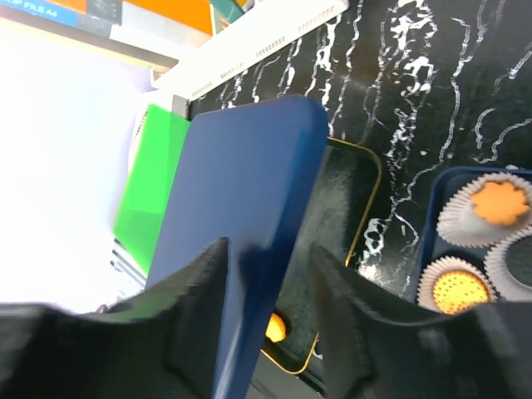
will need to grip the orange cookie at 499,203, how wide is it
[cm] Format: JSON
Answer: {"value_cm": 3.8}
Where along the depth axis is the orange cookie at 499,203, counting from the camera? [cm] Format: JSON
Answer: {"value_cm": 29.7}
